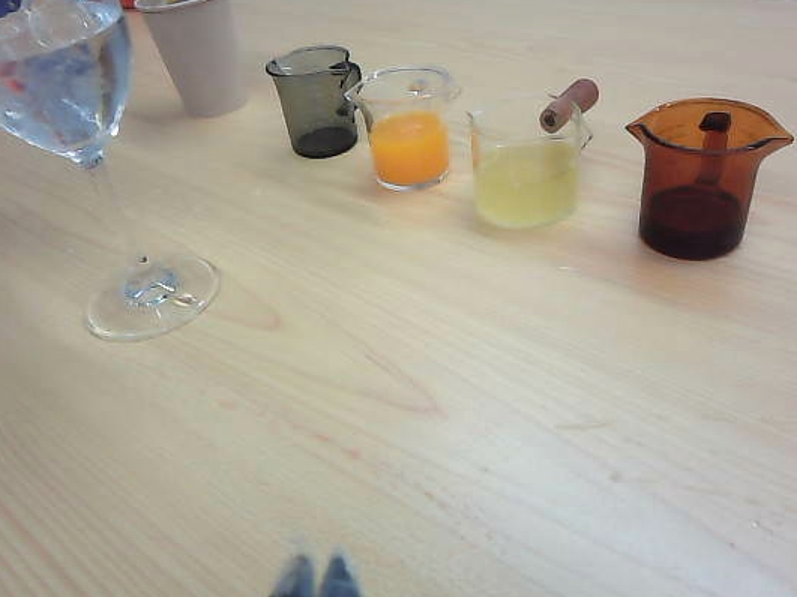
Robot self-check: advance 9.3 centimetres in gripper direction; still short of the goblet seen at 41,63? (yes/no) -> Yes.
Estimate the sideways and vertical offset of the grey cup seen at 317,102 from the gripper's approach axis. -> 5 centimetres left, 5 centimetres down.
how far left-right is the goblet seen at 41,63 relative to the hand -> 13 centimetres left.
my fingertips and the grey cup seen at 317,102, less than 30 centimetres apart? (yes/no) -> No.
